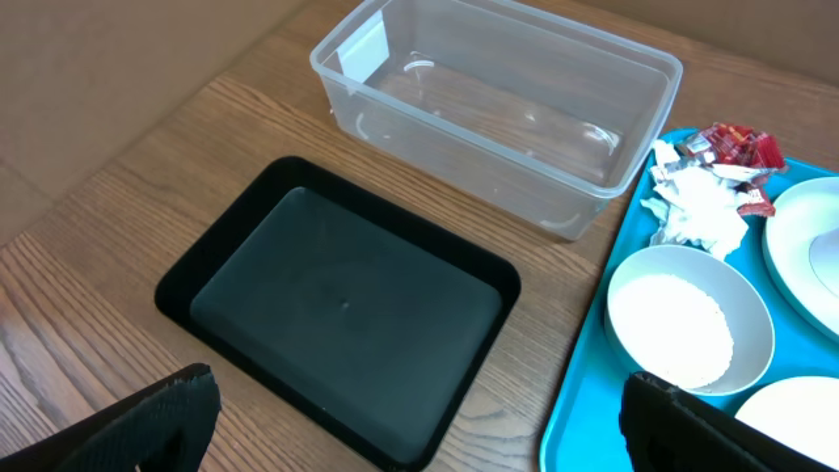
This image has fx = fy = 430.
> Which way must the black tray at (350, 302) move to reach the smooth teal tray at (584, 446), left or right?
right
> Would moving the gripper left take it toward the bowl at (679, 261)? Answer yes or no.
no
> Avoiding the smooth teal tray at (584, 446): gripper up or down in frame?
up
